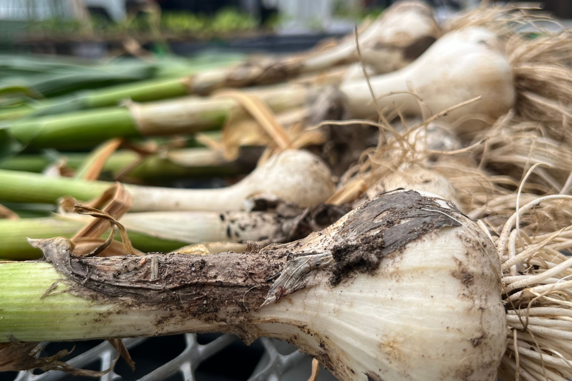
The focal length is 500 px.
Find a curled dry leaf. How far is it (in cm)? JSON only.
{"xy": [102, 222], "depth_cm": 20.8}
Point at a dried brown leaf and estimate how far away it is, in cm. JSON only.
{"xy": [97, 160], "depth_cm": 29.2}
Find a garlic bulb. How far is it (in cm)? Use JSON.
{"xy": [261, 182], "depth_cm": 24.2}
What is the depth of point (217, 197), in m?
0.253
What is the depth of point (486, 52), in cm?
26.0
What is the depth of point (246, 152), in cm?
30.3
